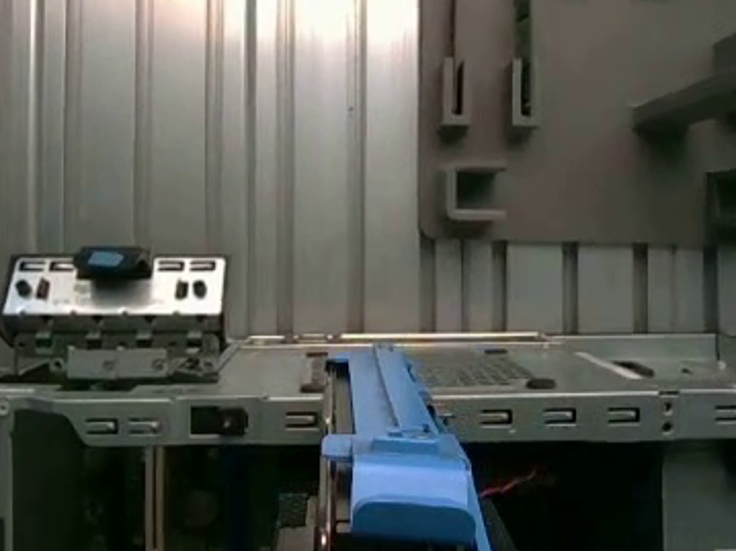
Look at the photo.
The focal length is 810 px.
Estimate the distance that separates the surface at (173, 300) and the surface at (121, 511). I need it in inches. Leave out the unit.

6.6

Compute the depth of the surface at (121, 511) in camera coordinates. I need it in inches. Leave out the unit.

16.9

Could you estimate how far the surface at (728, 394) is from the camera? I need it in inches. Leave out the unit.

11.3

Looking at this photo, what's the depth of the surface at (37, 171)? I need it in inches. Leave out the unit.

17.4

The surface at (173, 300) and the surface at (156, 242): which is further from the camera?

surface at (156, 242)

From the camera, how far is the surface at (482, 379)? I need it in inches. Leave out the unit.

12.3

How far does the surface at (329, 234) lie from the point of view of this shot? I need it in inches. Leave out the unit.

17.7

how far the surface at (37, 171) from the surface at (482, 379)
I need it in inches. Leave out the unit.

11.0

